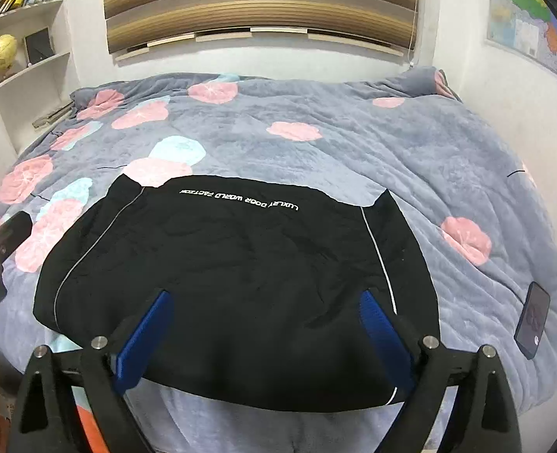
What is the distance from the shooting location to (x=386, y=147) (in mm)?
567

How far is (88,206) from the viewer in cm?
39.9

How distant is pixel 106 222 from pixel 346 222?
1.185 feet

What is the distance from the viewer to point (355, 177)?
495 mm

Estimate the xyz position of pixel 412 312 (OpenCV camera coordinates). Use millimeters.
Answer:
(141, 89, 210)

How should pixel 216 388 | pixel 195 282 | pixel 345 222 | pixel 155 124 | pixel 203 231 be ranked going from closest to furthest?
pixel 216 388 → pixel 195 282 → pixel 203 231 → pixel 345 222 → pixel 155 124

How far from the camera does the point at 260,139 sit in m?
0.582

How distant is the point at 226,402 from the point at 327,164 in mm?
495

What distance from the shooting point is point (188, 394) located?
0.646ft

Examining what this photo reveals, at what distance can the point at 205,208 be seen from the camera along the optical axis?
0.304 meters

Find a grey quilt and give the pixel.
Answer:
(345,135)

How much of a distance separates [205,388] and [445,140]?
704 mm

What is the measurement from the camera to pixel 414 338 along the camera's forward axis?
0.240ft

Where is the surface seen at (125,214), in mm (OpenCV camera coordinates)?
(-230, -18, 308)

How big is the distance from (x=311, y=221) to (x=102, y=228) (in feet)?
1.004

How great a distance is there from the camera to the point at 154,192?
35.0 cm

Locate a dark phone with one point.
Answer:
(533, 320)

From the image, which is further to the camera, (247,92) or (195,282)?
(247,92)

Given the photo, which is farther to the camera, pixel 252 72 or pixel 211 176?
pixel 252 72

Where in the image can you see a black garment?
[236, 283]
